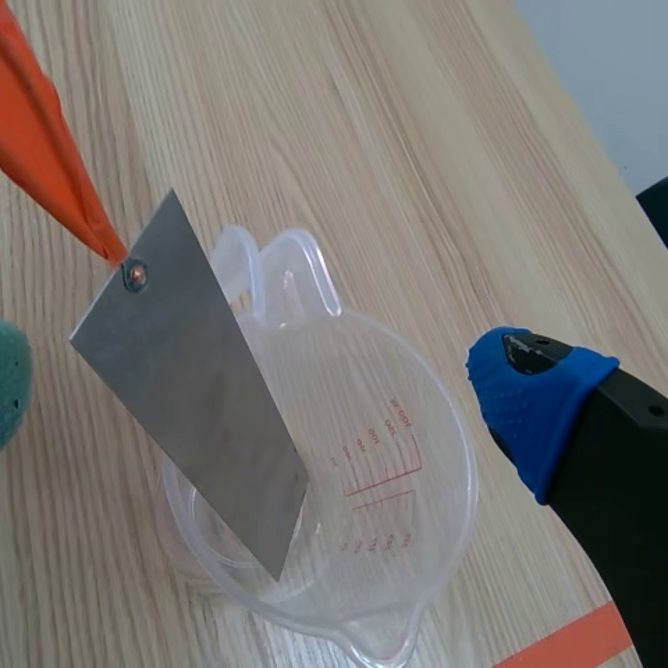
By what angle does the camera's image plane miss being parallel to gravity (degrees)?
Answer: Approx. 54 degrees.
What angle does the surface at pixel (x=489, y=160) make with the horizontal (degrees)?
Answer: Approx. 0 degrees.
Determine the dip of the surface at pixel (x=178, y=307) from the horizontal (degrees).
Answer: Approx. 55 degrees.
